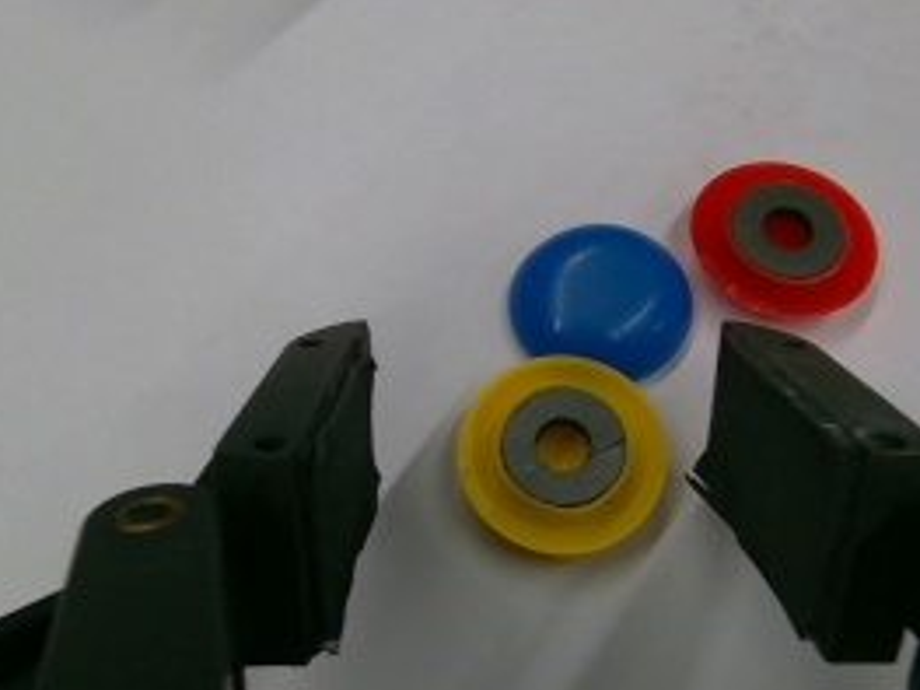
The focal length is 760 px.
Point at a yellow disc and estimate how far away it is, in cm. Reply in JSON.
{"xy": [568, 530], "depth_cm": 10.3}
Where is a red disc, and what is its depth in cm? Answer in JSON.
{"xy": [736, 225], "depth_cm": 11.8}
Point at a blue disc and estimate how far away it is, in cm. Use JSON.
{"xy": [599, 292], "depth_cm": 11.9}
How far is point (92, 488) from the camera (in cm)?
11.7
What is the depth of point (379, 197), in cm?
13.6
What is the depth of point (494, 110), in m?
0.143
